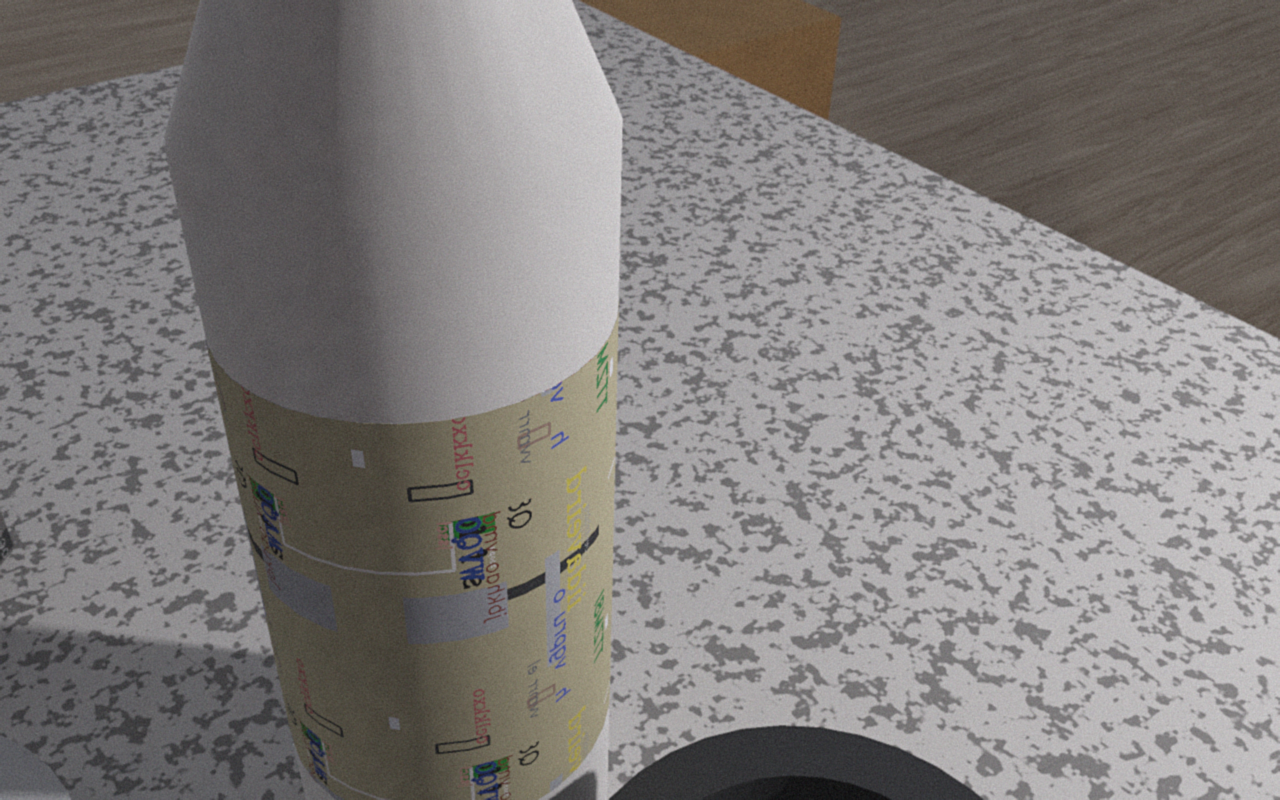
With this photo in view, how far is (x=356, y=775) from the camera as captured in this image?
0.26 metres

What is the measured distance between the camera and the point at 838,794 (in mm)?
271

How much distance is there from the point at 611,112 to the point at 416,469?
0.07 metres

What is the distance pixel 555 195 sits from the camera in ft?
0.62

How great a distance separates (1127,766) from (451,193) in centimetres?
25.6

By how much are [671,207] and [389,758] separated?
1.237 ft

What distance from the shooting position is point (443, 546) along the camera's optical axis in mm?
217

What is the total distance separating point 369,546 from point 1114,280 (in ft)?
1.38

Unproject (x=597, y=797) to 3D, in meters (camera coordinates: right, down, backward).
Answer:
(-0.010, 0.097, -0.299)

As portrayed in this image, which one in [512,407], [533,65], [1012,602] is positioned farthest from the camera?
[1012,602]

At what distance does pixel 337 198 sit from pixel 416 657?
0.314 ft

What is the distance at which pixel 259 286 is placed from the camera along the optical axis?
18.9cm

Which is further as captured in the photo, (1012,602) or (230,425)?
(1012,602)

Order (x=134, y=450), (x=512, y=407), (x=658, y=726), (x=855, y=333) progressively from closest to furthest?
(x=512, y=407), (x=658, y=726), (x=134, y=450), (x=855, y=333)

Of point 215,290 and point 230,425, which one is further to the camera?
point 230,425

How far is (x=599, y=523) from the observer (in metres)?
0.24

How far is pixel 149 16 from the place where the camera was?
328.8 centimetres

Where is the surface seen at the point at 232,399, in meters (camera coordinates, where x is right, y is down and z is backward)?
(-0.071, 0.000, -0.212)

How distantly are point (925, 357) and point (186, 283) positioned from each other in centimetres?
30.7

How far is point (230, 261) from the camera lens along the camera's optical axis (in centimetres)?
18.9

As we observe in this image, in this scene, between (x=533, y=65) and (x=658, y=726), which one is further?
(x=658, y=726)

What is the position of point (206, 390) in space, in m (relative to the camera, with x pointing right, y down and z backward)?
(-0.161, -0.004, -0.456)

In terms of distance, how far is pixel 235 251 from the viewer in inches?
7.38
